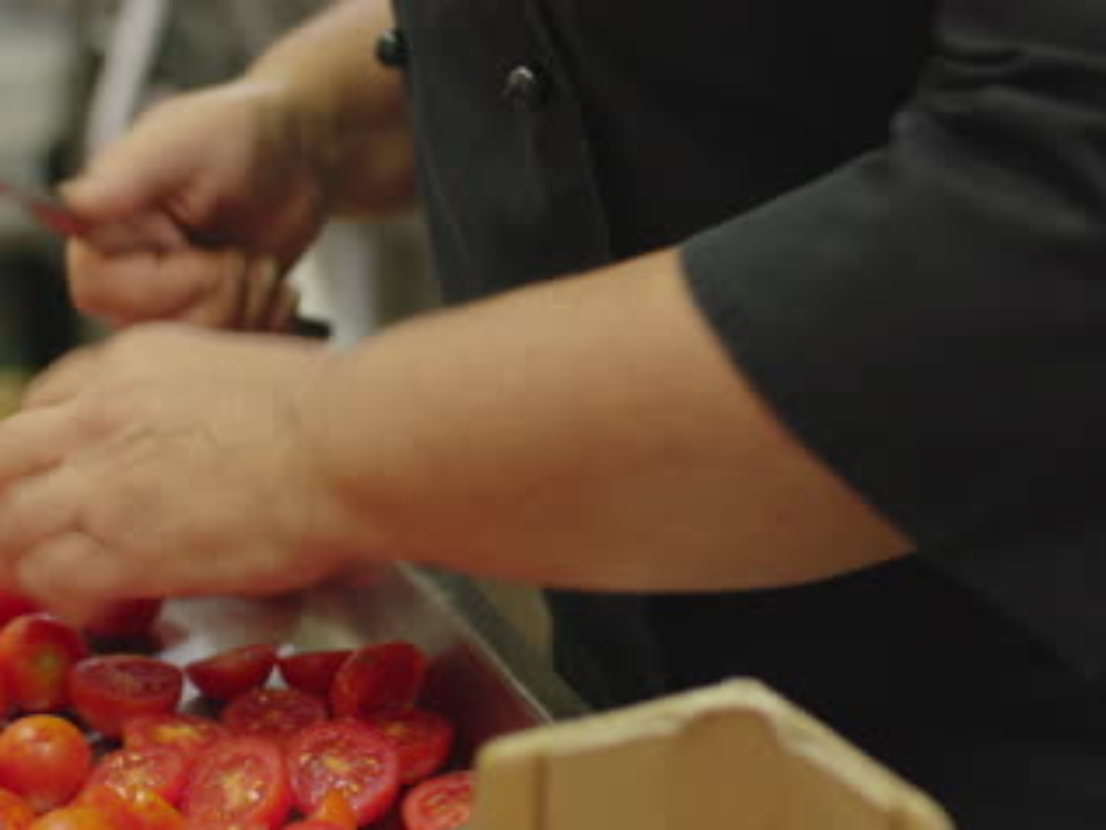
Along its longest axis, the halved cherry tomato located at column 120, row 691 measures 31 millimeters.
